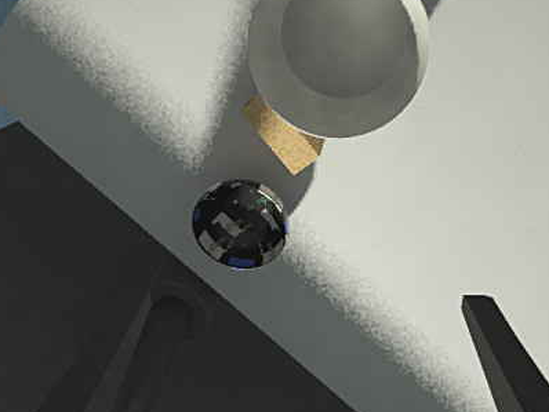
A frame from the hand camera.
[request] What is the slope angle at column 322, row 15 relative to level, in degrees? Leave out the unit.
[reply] 0
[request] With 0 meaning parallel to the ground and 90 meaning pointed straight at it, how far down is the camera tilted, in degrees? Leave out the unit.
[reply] 62
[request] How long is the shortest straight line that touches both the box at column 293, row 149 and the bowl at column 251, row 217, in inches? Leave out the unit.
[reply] 1.2
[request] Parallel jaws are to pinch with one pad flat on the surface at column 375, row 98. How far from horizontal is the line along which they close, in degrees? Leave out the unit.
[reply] 8
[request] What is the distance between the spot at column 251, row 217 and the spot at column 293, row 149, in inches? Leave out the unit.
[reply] 4.5
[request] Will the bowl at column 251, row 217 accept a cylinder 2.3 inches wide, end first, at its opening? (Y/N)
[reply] Y
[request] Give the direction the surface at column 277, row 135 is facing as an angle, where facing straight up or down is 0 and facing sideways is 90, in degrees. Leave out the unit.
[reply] 0
